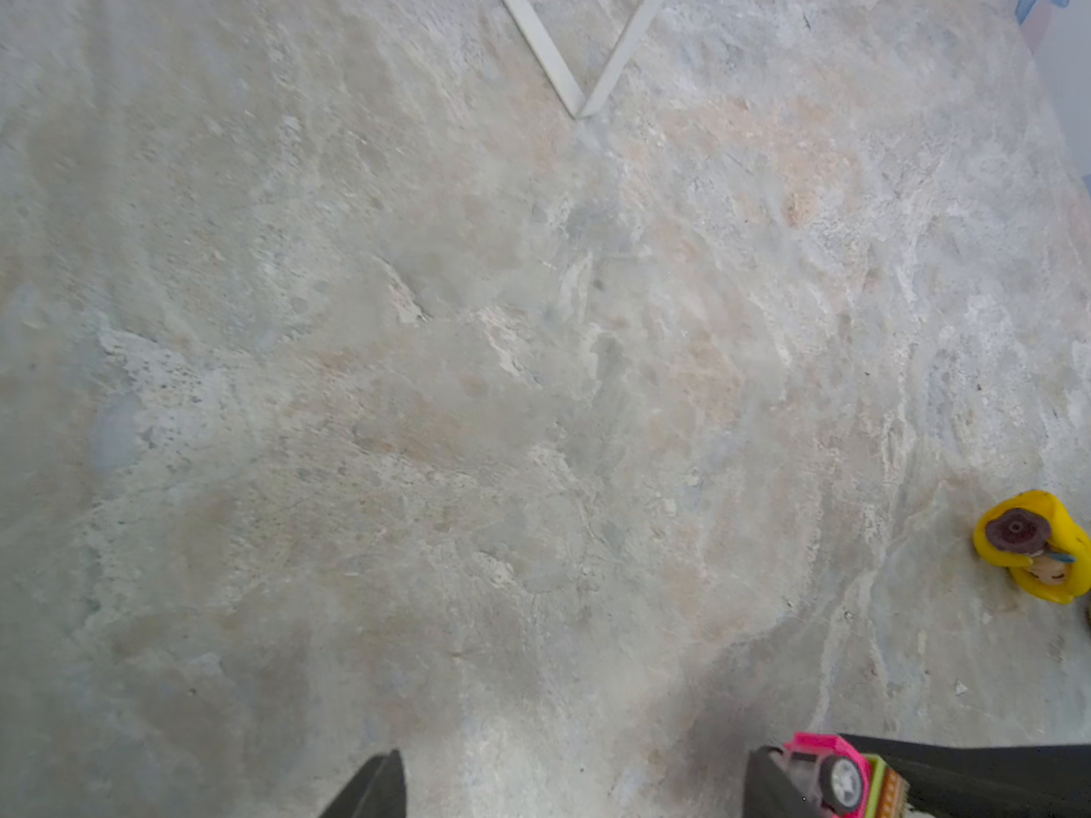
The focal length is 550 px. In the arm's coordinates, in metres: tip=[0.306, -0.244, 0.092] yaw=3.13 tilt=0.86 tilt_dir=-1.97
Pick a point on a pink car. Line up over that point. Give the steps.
Pink car: pixel (825, 767)
Where the gripper would land: (457, 731)
Gap right in the picture ≈ 0.091 m
Gap up in the picture ≈ -0.009 m
Picture right, in the arm's axes = (cos(yaw), sin(yaw)) = (cos(3.13), sin(3.13)) = (-1.000, 0.012)
Picture up, in the arm's axes = (-sin(yaw), cos(yaw)) = (-0.012, -1.000)
Move = gap right × picture right + gap up × picture up = 0.091 × (-1.000, 0.012) + (-0.009) × (-0.012, -1.000) = (-0.091, 0.010) m
Target = tip + move = (0.306, -0.244) + (-0.091, 0.010) = (0.215, -0.234) m
Length of the move = √((-0.091)² + 0.010²) = 0.092 m
Already lined up (within 0.02 m)? 0.092 ≥ 0.02, so no
